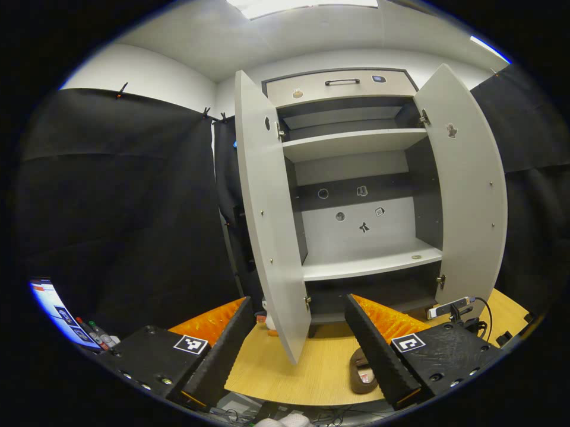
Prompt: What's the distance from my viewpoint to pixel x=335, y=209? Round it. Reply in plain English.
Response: Pixel x=335, y=209 sits about 0.78 m away.

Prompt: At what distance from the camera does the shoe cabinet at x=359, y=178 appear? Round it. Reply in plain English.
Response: It's 0.75 m away.

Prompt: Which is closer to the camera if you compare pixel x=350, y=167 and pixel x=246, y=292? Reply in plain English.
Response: Pixel x=350, y=167, by the look of it.

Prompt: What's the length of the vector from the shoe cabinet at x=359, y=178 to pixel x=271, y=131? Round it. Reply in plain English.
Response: roughly 0.47 m

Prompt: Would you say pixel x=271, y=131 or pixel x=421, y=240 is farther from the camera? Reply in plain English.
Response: Pixel x=421, y=240.

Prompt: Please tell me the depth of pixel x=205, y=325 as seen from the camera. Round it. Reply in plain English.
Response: 0.09 m, roughly.

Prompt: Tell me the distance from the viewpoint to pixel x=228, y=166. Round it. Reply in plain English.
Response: Estimated at 1.14 m.

